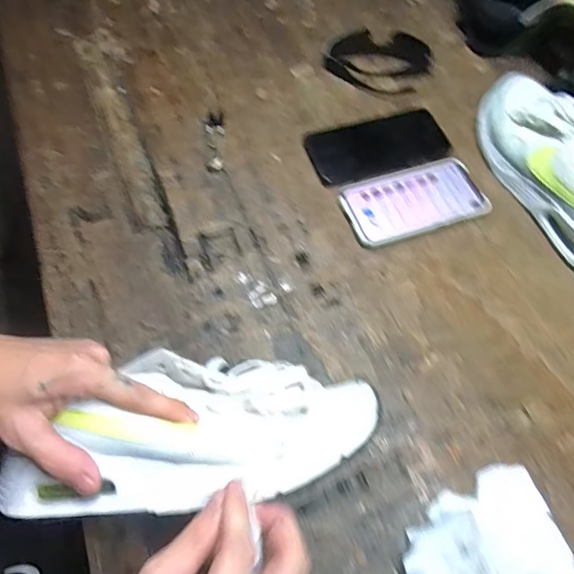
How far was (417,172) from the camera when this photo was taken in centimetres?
52.7

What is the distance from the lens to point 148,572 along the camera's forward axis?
243mm

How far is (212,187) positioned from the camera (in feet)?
1.681

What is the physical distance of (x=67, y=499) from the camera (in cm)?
29.1

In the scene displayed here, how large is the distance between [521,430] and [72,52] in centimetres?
71.3

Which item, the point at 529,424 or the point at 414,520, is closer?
the point at 414,520

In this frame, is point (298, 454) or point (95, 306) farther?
point (95, 306)

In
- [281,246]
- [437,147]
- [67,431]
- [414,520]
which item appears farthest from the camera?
[437,147]

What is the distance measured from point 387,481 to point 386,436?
37 mm

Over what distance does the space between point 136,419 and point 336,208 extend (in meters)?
0.312

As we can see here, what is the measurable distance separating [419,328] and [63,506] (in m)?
0.333

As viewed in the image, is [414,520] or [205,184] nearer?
[414,520]

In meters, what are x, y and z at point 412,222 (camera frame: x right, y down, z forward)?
(0.138, -0.072, 0.497)

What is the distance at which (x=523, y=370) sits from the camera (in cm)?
42.7

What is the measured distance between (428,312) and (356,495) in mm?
190

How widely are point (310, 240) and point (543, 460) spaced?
29.7cm

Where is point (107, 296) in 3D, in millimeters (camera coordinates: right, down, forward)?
(-178, 10, 443)

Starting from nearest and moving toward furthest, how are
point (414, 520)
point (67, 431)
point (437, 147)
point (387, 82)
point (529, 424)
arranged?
point (67, 431) < point (414, 520) < point (529, 424) < point (437, 147) < point (387, 82)

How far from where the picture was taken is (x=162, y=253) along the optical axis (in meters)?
0.469

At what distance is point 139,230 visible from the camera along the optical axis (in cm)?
48.2

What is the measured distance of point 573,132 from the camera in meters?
0.475

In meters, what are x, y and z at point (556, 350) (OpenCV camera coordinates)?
(0.264, 0.063, 0.440)

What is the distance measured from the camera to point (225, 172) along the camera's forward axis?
20.52 inches
